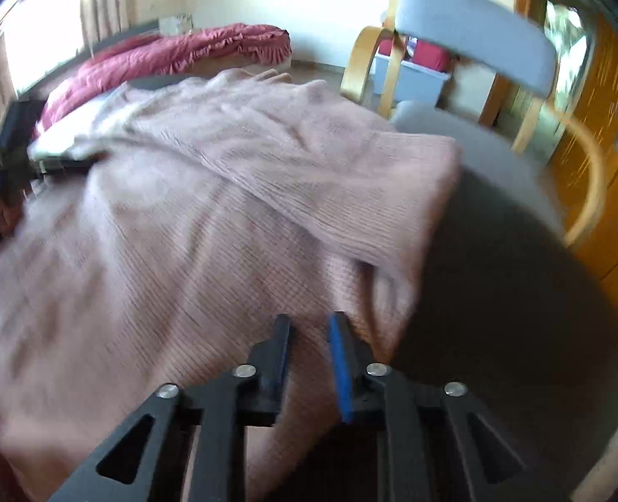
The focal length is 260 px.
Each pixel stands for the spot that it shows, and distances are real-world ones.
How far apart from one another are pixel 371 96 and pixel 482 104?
0.96m

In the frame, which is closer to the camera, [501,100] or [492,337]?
[492,337]

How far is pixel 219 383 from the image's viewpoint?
0.212 ft

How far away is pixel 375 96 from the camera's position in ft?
5.44

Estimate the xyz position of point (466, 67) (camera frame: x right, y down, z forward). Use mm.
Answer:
(1233, -1455, 1325)

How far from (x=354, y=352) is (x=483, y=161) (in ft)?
1.79

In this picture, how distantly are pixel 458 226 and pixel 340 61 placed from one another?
8.071 feet

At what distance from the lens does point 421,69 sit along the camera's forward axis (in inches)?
51.04

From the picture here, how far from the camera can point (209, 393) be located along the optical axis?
0.198ft

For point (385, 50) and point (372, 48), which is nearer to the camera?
point (372, 48)

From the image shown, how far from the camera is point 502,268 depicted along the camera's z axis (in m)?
0.18

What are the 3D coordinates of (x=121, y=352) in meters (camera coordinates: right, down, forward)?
(-0.095, 0.050, 0.095)

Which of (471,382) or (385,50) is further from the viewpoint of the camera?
(385,50)

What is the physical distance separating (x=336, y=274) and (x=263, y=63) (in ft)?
5.83

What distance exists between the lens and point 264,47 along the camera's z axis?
124.7 centimetres

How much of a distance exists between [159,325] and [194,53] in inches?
55.72

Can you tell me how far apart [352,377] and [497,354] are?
150 millimetres

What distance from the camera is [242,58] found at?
1.17 meters

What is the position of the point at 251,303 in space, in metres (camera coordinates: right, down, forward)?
(-0.028, 0.025, 0.121)

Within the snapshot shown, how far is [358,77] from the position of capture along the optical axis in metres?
0.30

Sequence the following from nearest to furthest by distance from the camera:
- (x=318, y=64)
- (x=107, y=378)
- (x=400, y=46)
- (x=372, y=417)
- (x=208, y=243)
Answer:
(x=372, y=417)
(x=107, y=378)
(x=208, y=243)
(x=400, y=46)
(x=318, y=64)

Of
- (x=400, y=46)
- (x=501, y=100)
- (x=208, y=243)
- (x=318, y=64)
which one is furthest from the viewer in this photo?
(x=318, y=64)

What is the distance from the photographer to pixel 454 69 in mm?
1369
